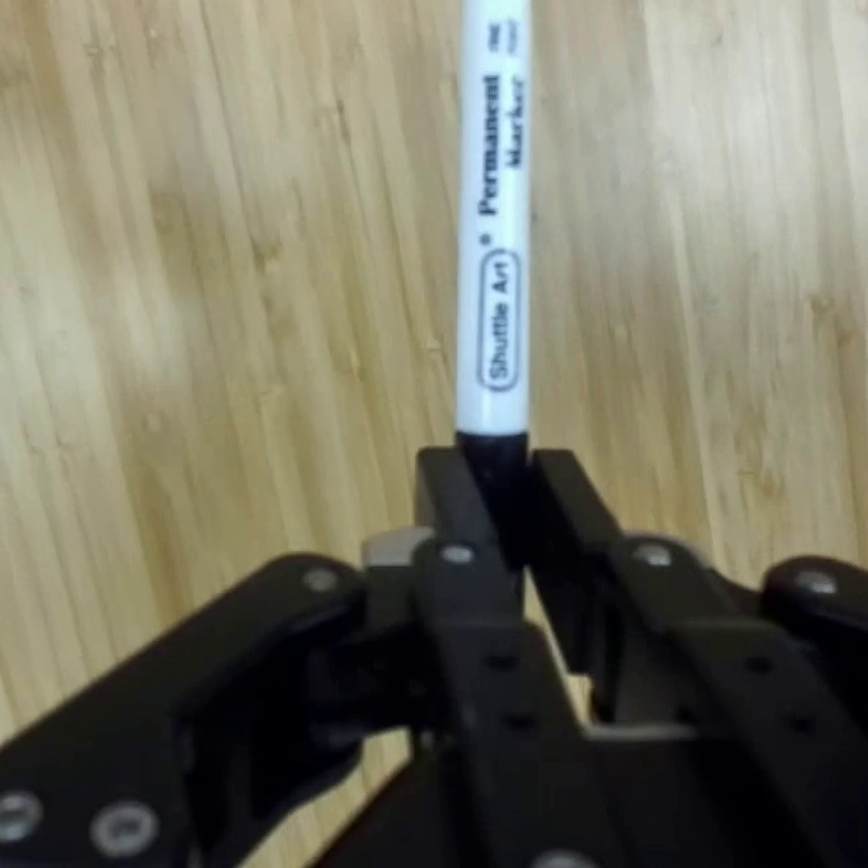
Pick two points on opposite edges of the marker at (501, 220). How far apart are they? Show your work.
Real size ≈ 1.1 cm
Edges: (458, 220), (528, 220)
Size in the image = 528 − 458 = 70 px
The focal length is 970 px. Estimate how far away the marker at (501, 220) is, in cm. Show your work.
Distance from the camera = focal length × real size ÷ size in the image = 970 × 1.1 ÷ 70 = 15.2 cm
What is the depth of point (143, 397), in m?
0.262
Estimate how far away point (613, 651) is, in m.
0.129
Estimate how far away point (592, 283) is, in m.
0.271
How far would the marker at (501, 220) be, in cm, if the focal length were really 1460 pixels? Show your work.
Distance from the camera = focal length × real size ÷ size in the image = 1460 × 1.1 ÷ 70 = 22.9 cm
